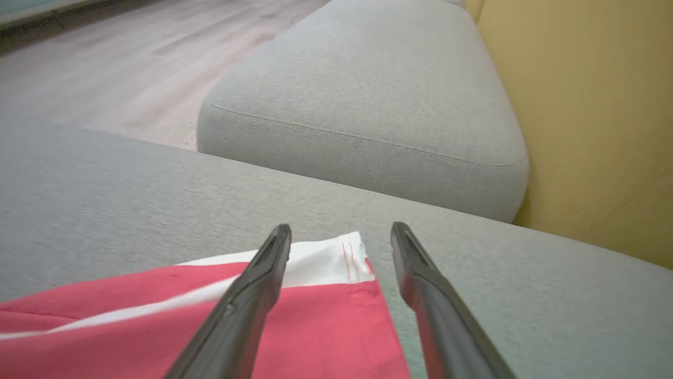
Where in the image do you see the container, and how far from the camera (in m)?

I don't see any container in this image.

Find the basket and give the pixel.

I don't see the basket anywhere in the frame.

